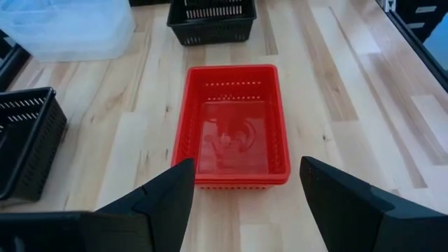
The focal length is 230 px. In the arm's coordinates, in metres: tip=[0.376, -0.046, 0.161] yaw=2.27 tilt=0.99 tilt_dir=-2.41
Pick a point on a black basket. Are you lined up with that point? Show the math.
Black basket: pixel (30, 135)
Where the gripper would land if lowered vertically: (245, 239)
Offset right in the picture ≈ -0.250 m
Offset up in the picture ≈ 0.103 m
Picture right, in the arm's axes = (cos(yaw), sin(yaw)) = (cos(2.27), sin(2.27)) = (-0.644, 0.765)
Picture up, in the arm's axes = (-sin(yaw), cos(yaw)) = (-0.765, -0.644)
Move = offset right * picture right + offset up * picture up = -0.250 * (-0.644, 0.765) + 0.103 * (-0.765, -0.644) = (0.082, -0.258) m
Goal = tip + move = (0.376, -0.046) + (0.082, -0.258) = (0.458, -0.304) m
Length of the move = sqrt(0.082^2 + (-0.258)^2) = 0.271 m
Lined up (within 0.02 m)? 0.271 >= 0.02, so no
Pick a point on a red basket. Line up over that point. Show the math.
Red basket: pixel (231, 136)
Where the gripper would land if lowered vertically: (245, 239)
Offset right in the picture ≈ -0.013 m
Offset up in the picture ≈ 0.130 m
Picture right, in the arm's axes = (cos(yaw), sin(yaw)) = (cos(2.27), sin(2.27)) = (-0.644, 0.765)
Picture up, in the arm's axes = (-sin(yaw), cos(yaw)) = (-0.765, -0.644)
Move = offset right * picture right + offset up * picture up = -0.013 * (-0.644, 0.765) + 0.130 * (-0.765, -0.644) = (-0.091, -0.094) m
Goal = tip + move = (0.376, -0.046) + (-0.091, -0.094) = (0.285, -0.140) m
Length of the move = sqrt((-0.091)^2 + (-0.094)^2) = 0.131 m
Lined up already (within 0.02 m)? 0.131 >= 0.02, so no
